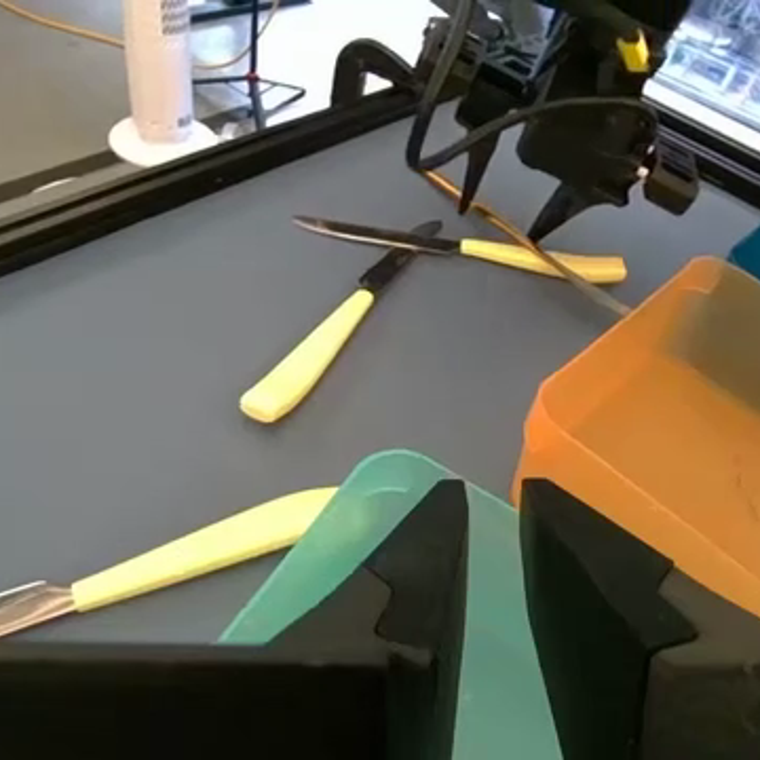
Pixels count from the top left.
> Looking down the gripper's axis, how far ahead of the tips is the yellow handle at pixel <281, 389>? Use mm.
The yellow handle at pixel <281, 389> is 204 millimeters ahead.
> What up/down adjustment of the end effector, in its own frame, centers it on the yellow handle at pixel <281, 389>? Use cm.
For the arm to point straight at the yellow handle at pixel <281, 389>, its up/down shift in the gripper frame is 5.5 centimeters down.
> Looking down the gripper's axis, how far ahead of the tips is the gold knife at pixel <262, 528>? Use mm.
The gold knife at pixel <262, 528> is 139 millimeters ahead.
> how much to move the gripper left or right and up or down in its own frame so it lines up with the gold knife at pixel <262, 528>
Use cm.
Aligning the claw with the gold knife at pixel <262, 528> in the end effector's frame takes 7.6 centimeters to the left and 9.0 centimeters down.
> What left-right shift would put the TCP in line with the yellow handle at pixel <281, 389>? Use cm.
Probably 7.9 centimeters to the left.
